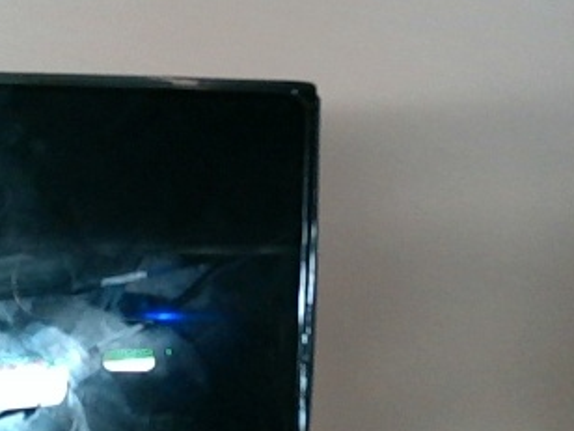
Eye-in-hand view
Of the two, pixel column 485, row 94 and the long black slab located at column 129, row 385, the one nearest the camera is the long black slab located at column 129, row 385.
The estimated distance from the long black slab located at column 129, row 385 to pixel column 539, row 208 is 26.7cm.
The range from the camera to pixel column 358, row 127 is 33.2cm.
